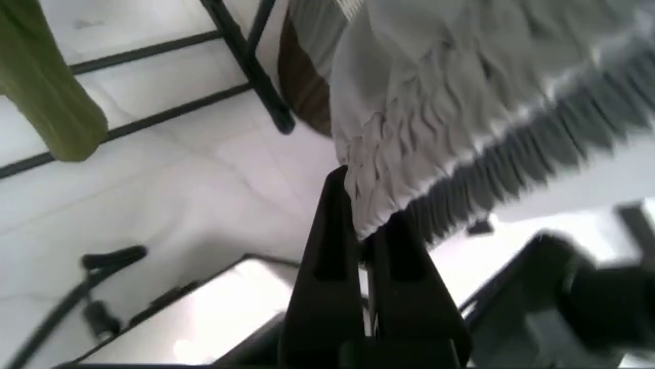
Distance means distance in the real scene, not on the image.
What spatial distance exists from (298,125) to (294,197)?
186 mm

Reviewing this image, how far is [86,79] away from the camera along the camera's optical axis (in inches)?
25.16

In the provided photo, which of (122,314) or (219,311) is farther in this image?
(122,314)

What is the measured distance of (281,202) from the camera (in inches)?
29.79

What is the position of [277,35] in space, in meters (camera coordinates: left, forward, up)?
(0.113, 0.815, 0.367)

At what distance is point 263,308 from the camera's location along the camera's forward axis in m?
0.439

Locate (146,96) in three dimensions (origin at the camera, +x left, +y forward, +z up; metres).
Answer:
(0.365, 0.680, 0.180)

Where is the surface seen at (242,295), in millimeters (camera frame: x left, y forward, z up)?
(107, 433, -146)

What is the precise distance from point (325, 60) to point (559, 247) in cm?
48.6

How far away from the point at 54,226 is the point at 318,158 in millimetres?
540

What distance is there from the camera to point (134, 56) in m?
0.687

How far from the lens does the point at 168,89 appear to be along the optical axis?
27.70 inches

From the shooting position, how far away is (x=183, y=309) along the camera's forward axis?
0.398 metres

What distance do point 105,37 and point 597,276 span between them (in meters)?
0.884

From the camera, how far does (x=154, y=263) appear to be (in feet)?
2.010

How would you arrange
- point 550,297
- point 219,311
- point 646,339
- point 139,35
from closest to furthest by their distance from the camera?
point 646,339 → point 550,297 → point 219,311 → point 139,35

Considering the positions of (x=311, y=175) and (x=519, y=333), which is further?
(x=311, y=175)

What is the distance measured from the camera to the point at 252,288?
441mm

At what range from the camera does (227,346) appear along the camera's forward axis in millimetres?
407

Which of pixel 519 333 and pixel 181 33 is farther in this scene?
pixel 181 33

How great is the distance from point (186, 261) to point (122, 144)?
0.261m

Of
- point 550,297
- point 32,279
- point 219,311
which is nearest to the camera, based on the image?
point 550,297

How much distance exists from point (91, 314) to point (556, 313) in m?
0.532
